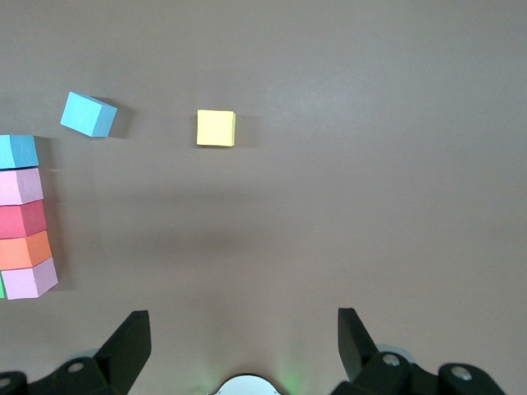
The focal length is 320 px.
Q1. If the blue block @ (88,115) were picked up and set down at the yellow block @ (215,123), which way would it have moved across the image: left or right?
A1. Right.

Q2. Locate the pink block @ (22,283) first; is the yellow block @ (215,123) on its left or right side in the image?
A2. Right.

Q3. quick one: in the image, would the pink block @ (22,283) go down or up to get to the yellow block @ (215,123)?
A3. Up.

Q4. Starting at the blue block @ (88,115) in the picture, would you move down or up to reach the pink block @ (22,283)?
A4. Down.

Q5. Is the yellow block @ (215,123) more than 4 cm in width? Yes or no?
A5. Yes.

